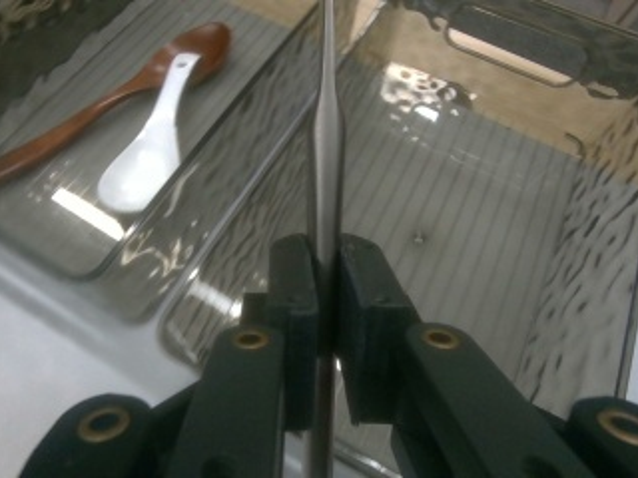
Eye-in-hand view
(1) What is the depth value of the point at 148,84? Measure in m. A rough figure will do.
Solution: Roughly 0.27 metres from the viewpoint.
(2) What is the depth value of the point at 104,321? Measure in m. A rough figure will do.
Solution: Roughly 0.22 metres from the viewpoint.
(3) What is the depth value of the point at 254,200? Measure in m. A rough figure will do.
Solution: Roughly 0.18 metres from the viewpoint.
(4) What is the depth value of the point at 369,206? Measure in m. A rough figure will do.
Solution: Roughly 0.27 metres from the viewpoint.
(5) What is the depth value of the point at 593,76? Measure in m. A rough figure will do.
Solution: Roughly 0.27 metres from the viewpoint.
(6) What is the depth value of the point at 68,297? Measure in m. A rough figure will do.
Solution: Roughly 0.22 metres from the viewpoint.
